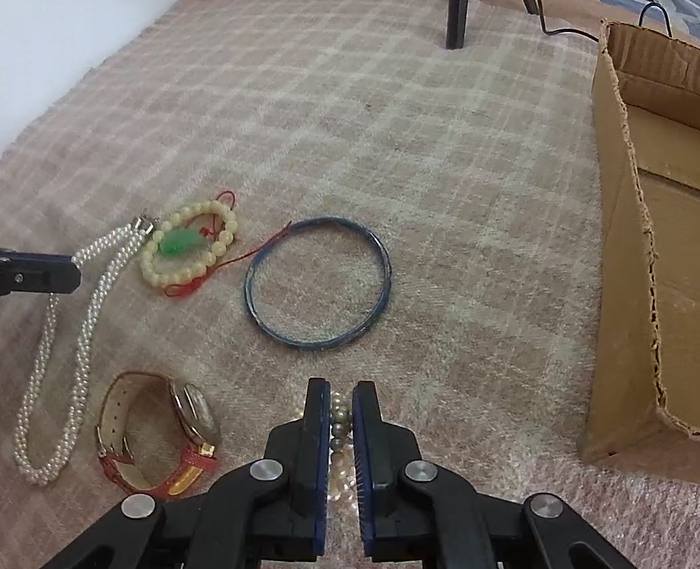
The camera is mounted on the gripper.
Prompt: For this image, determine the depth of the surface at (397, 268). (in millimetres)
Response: Its depth is about 189 millimetres.

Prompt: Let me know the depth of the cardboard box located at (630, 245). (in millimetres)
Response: Its depth is about 117 millimetres.

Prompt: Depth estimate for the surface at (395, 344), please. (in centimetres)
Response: Somewhere near 16.9 centimetres.

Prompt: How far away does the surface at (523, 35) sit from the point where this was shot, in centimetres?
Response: It's roughly 29.9 centimetres from the lens.

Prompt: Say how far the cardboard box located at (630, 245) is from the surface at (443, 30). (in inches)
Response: That's roughly 11.8 inches.

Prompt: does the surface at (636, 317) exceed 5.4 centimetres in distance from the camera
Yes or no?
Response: yes

